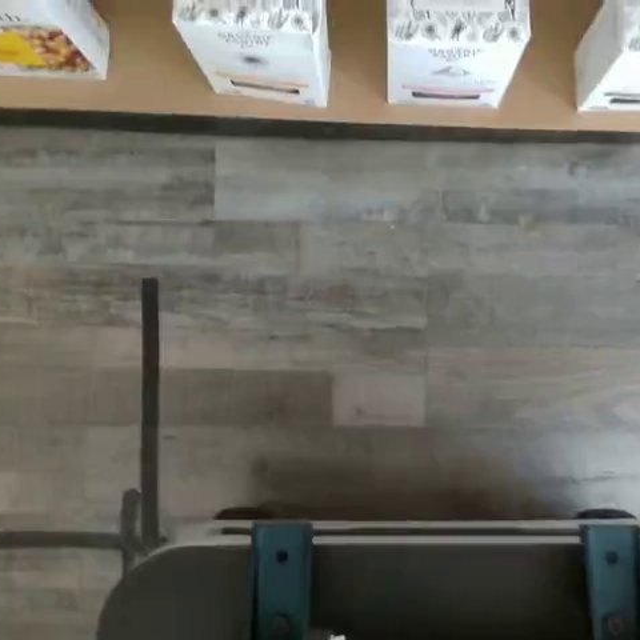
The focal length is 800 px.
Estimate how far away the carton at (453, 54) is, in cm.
69.9
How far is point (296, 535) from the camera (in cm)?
57.5
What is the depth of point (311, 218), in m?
0.93
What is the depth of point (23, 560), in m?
0.91
